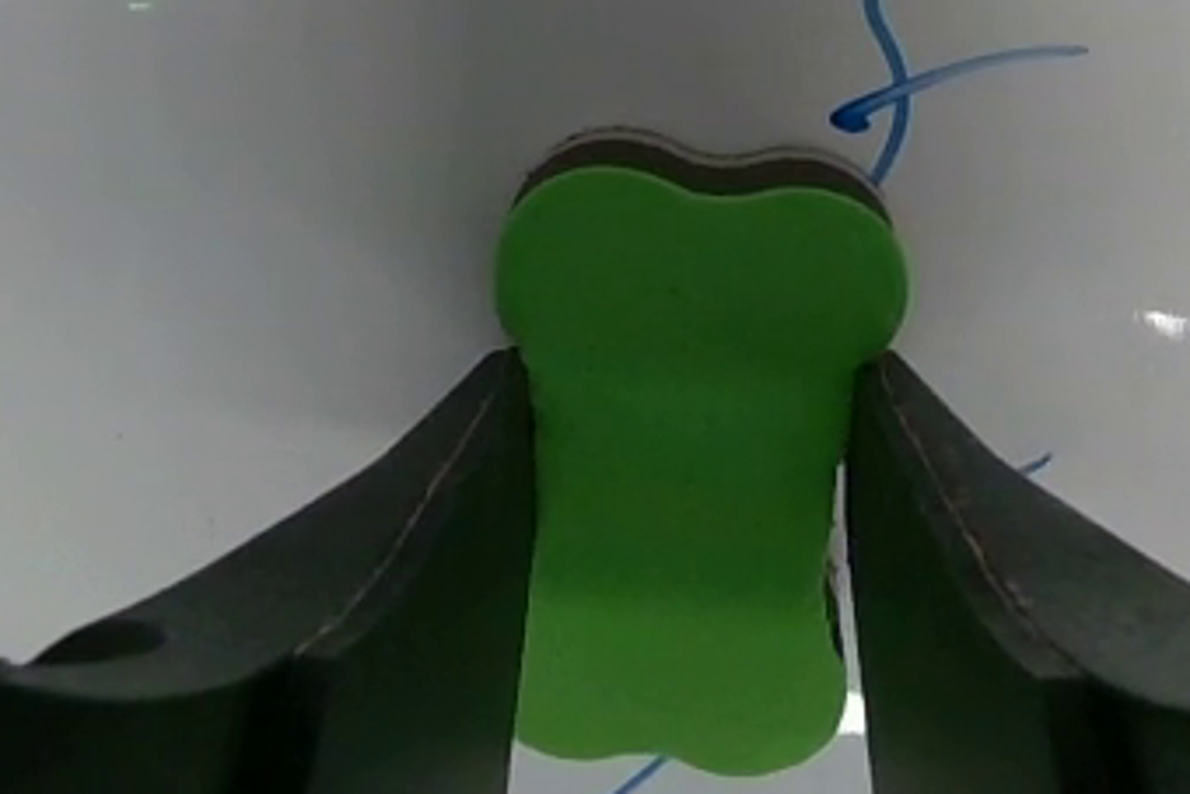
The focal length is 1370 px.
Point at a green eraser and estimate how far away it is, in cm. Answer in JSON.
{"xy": [691, 299], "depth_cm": 13.9}
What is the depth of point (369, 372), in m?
0.16
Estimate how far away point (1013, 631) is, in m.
0.08
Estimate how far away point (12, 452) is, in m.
0.17
